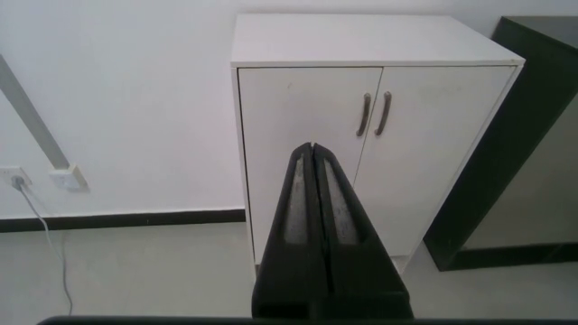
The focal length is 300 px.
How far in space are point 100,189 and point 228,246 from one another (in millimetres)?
465

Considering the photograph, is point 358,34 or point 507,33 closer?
point 358,34

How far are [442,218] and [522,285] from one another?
1.300 ft

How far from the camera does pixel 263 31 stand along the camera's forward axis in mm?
559

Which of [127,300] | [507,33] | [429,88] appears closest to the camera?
[429,88]

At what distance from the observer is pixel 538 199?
2.648 feet

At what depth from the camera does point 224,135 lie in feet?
2.876

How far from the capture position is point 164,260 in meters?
1.029

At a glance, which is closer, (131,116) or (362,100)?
(362,100)

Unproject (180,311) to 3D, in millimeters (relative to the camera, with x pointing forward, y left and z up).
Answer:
(867, 321, -429)

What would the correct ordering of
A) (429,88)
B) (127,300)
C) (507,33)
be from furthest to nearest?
(127,300), (507,33), (429,88)

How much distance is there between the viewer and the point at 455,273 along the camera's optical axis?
41.53 inches

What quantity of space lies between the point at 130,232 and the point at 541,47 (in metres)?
1.313

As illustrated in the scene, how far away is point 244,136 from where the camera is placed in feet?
1.778

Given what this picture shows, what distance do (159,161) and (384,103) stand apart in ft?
2.282

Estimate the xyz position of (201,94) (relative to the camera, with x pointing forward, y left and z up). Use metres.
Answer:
(0.779, 0.230, 0.188)

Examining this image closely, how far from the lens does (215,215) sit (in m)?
1.105

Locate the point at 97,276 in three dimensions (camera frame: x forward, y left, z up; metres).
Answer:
(0.984, 0.640, -0.371)

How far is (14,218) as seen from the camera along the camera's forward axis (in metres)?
1.035

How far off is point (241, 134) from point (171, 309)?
0.697 metres

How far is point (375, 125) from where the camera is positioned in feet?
1.872

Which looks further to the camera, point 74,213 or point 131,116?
point 74,213

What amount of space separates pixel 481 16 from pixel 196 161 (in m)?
0.865
